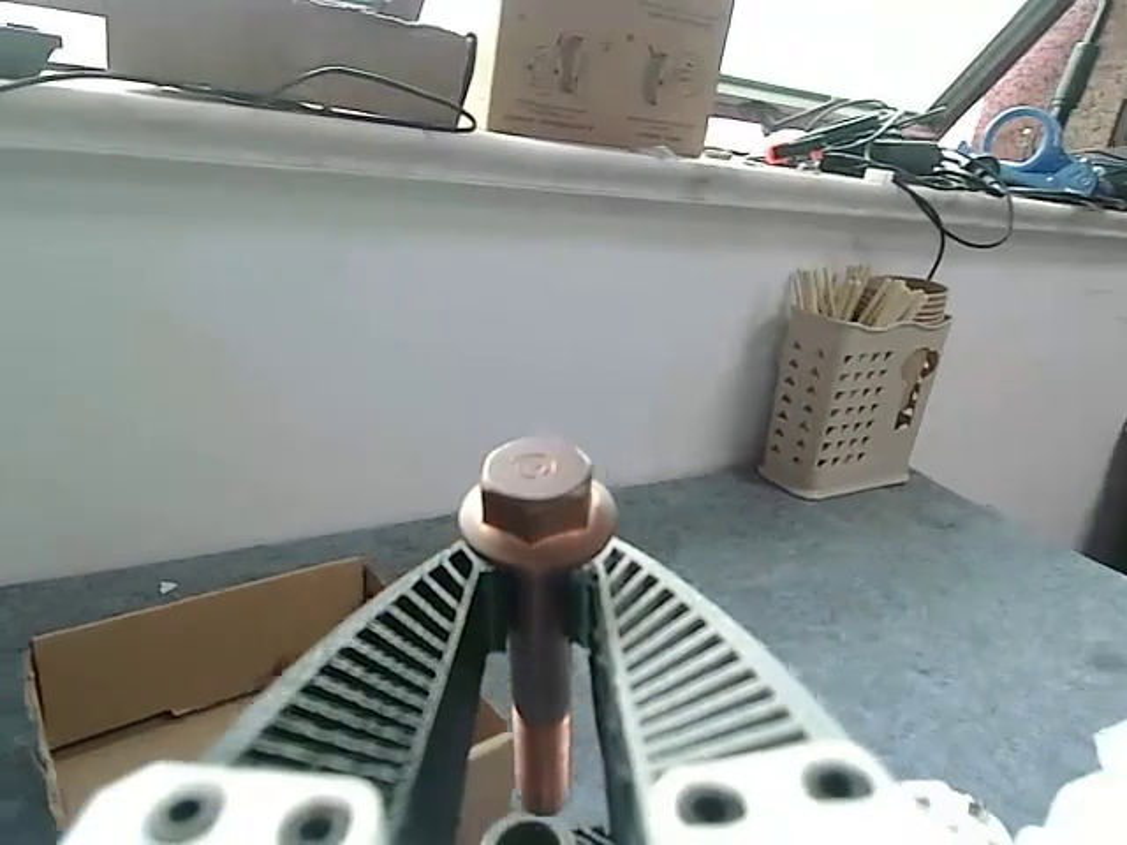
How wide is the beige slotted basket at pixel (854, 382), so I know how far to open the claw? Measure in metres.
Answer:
0.141
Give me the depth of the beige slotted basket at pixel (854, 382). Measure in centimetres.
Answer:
66.3
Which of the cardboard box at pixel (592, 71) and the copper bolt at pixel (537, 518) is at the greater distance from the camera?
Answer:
cardboard box
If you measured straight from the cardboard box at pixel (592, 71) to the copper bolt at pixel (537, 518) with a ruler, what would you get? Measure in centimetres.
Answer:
49.8
